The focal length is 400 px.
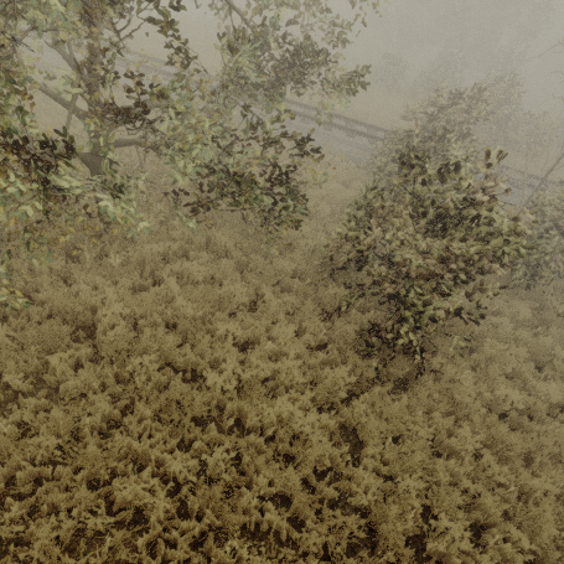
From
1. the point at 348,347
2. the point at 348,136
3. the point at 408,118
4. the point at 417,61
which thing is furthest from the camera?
the point at 417,61

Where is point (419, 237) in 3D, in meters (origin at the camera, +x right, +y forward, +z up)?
(2.13, 6.68, 0.65)

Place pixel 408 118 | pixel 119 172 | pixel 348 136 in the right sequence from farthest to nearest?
pixel 348 136 → pixel 408 118 → pixel 119 172

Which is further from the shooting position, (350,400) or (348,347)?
(348,347)

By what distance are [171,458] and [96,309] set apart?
3.37 m

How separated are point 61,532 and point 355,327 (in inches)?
238

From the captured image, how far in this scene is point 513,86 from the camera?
22.2m

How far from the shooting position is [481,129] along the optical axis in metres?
23.6

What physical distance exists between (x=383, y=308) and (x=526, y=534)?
15.5 feet

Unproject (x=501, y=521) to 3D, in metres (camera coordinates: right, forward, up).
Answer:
(3.31, 6.07, -3.68)

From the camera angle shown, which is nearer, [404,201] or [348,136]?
[404,201]

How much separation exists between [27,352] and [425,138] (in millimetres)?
10919

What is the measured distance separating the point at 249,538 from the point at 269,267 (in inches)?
209

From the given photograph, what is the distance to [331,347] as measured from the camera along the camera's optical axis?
8.00 meters

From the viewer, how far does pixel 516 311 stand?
35.0 feet

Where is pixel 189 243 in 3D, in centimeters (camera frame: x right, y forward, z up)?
(-226, 944, 87)

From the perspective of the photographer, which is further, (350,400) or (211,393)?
(350,400)

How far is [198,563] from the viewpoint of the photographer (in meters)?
4.43

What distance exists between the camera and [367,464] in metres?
6.09

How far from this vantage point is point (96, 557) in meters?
4.13

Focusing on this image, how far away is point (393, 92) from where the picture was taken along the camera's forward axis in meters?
28.2

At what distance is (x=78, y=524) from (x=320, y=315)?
5.72 meters

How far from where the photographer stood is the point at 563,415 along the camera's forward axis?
8.23 m
